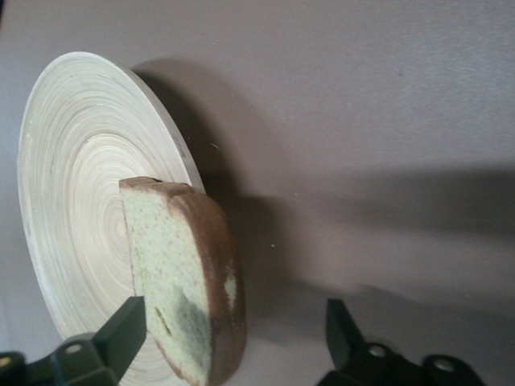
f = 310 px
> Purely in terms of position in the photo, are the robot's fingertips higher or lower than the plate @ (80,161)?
The robot's fingertips are lower in the photo.
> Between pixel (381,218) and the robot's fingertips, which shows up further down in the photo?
The robot's fingertips are further down in the photo.
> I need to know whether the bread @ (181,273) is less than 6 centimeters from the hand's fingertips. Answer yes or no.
Yes
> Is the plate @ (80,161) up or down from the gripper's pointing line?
It's up in the gripper's frame.
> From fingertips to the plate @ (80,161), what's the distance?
About 23.1 centimeters straight-line.
